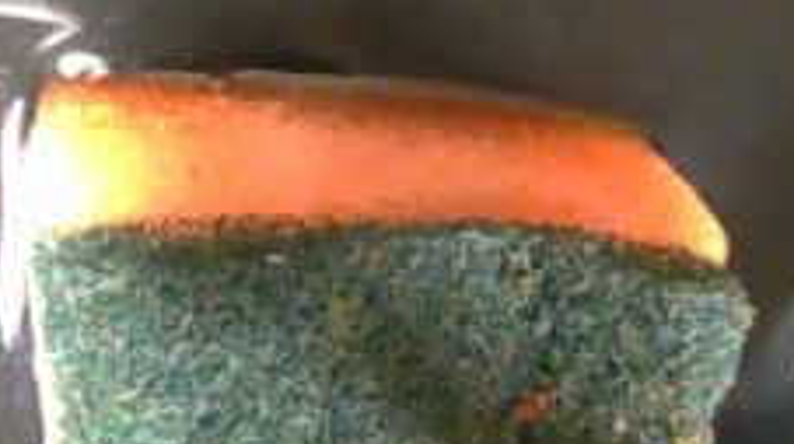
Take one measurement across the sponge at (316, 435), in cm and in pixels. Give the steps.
Physical size ≈ 4.8 cm
Edge pixels: (43, 435), (711, 435)
Size in pixels = 711 - 43 = 668 px
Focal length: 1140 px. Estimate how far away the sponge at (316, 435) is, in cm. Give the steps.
Depth = focal length × physical size / size in pixels = 1140 × 4.8 / 668 = 8.2 cm
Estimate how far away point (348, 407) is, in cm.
8.0
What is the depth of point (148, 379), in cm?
7.8
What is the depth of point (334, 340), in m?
0.079
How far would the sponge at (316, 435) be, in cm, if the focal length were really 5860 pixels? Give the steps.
Depth = focal length × physical size / size in pixels = 5860 × 4.8 / 668 = 42.1 cm
